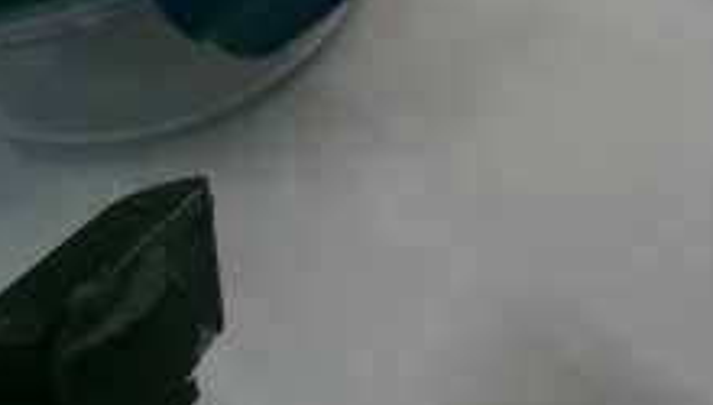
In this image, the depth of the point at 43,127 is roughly 187 millimeters.
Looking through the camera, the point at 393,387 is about 142 millimeters away.
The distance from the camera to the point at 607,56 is 173 millimeters.
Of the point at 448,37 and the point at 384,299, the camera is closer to the point at 384,299.
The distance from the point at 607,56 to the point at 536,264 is 62 millimeters.
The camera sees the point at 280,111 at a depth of 180 millimeters.
